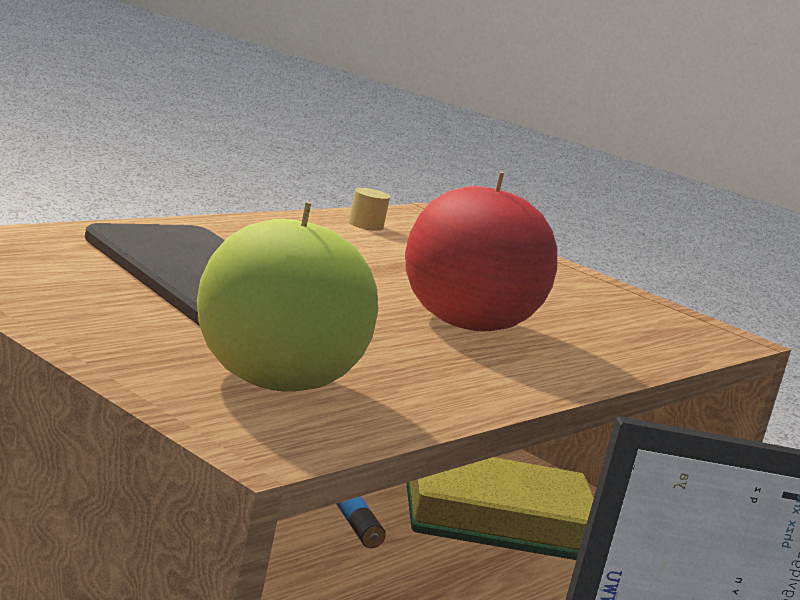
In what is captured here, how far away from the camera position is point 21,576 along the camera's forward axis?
1.885 feet

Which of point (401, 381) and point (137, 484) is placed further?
point (401, 381)

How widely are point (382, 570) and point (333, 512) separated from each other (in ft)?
0.21

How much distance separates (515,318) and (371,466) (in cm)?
19.1

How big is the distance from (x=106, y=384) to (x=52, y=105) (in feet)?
8.75

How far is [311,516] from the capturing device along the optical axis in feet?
2.51

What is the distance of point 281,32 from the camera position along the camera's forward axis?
188.80 inches

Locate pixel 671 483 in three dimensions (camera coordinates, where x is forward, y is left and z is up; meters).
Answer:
(0.507, -0.102, -0.069)

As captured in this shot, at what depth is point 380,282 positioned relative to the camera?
0.76m

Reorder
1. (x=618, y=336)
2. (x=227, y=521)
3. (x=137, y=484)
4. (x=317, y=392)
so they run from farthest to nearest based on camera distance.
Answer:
(x=618, y=336) → (x=317, y=392) → (x=137, y=484) → (x=227, y=521)

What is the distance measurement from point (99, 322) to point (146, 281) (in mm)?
63

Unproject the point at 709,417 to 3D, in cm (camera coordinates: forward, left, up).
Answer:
(83.4, -19.1, -7.3)

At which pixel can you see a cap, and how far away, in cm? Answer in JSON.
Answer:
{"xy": [369, 209], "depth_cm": 86.8}

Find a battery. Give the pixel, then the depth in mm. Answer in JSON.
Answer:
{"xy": [363, 522], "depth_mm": 743}

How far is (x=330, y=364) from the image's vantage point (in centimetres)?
55.0

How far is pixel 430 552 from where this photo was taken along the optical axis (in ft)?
2.47

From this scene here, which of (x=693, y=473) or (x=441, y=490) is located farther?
(x=441, y=490)

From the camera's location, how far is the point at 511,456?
912 millimetres

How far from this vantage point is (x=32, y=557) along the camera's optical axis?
0.57 m
